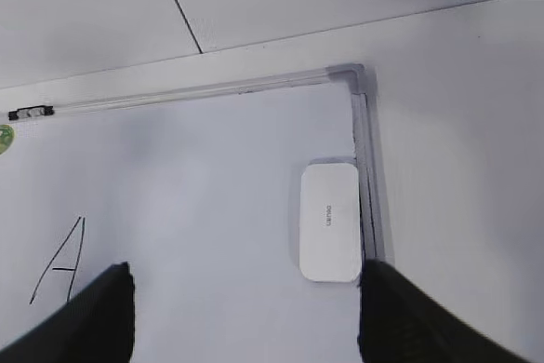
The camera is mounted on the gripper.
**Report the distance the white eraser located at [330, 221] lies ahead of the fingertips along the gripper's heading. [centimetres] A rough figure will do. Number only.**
32

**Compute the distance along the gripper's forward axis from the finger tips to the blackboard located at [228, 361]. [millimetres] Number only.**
258

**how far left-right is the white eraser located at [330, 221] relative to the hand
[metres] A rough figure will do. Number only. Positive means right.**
0.10

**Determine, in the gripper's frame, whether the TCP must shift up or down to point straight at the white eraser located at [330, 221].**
down

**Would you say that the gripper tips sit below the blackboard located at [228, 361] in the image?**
no

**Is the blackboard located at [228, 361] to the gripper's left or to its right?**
left

